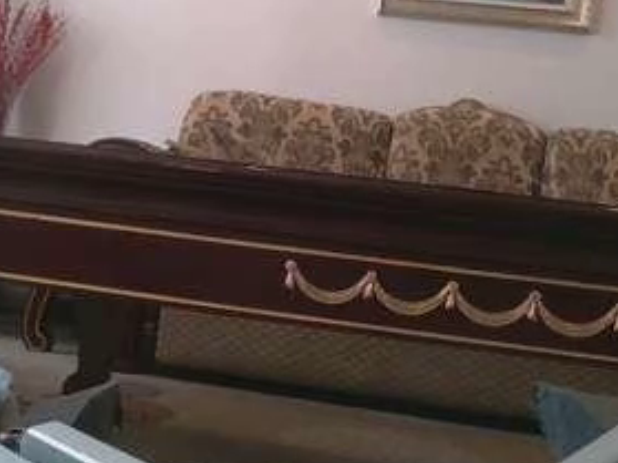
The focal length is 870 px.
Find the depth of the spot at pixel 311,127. Depth: 304.7 cm.
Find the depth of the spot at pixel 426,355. Depth: 230.3 cm.
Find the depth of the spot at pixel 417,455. Depth: 187.3 cm.
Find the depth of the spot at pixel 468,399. Depth: 231.3 cm.
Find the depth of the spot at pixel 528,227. Depth: 114.1 cm.
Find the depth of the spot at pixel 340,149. Depth: 301.8 cm.
